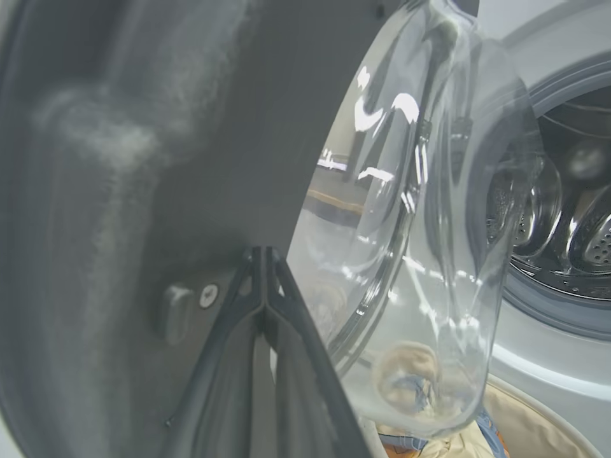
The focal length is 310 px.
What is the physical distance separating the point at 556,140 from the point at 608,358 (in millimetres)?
286

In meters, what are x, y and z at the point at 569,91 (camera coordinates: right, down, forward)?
(0.284, -0.148, 0.355)

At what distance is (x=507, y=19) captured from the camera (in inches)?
13.75

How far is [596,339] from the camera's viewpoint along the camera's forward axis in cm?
42.9

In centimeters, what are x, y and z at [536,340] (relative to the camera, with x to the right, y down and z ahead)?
(32.2, 15.6, 47.2)

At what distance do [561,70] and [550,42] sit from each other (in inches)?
1.29

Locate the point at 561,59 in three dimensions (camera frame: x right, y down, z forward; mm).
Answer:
(272, -181, 349)

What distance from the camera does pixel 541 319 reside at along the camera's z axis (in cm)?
45.9

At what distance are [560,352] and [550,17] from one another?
0.417 metres

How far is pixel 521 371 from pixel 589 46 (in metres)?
0.419

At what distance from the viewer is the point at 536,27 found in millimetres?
346

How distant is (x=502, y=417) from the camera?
1.602ft

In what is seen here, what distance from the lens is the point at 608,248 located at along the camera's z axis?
42.2 centimetres

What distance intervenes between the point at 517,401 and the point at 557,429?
0.053m

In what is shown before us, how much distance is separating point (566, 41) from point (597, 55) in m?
0.032

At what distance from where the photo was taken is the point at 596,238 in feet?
1.395

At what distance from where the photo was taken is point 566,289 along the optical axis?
46.1 cm

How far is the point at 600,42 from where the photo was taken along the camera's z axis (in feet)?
1.067
